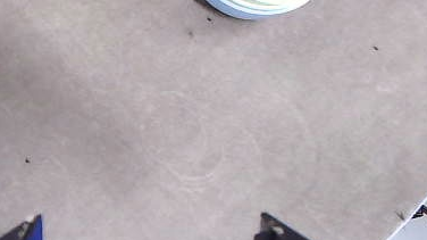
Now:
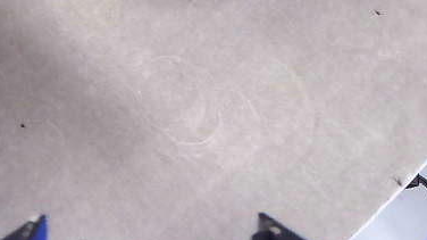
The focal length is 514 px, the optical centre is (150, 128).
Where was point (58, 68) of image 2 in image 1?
[62, 104]
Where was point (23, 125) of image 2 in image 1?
[27, 161]
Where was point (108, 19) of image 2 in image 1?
[111, 56]
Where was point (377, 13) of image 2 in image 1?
[375, 48]
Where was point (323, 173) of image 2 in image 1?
[325, 207]
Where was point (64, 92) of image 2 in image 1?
[68, 128]
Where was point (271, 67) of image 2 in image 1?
[272, 102]
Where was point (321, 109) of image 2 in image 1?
[323, 143]
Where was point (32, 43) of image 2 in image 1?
[37, 80]
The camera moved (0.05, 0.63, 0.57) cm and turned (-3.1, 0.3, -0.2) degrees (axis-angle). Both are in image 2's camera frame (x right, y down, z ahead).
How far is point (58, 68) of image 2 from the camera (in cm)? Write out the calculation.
Same point in image 1: (62, 104)
Lens distortion: small
Corrected for the turn = (62, 104) rotated by (3.1, -0.3, 0.2) degrees = (59, 76)
Parallax in y = 76 - 68 = 8 px, too small to triangulate
Estimated depth ≈ 45.0 cm
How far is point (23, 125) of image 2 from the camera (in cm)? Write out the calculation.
Same point in image 1: (27, 161)
Lens distortion: small
Corrected for the turn = (27, 161) rotated by (3.1, -0.3, 0.2) degrees = (24, 133)
Parallax in y = 133 - 125 = 8 px, too small to triangulate
Estimated depth ≈ 43.5 cm
